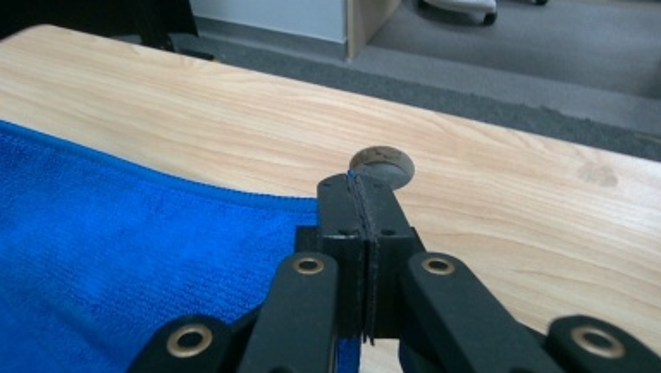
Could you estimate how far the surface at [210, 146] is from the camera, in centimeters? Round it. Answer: 32 centimeters
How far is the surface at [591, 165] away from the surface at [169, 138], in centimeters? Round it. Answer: 34 centimeters
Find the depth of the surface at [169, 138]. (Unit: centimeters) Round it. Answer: 33 centimeters
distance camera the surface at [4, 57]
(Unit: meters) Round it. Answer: 0.45 meters
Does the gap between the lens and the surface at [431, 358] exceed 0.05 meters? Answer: yes
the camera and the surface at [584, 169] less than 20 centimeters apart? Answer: no
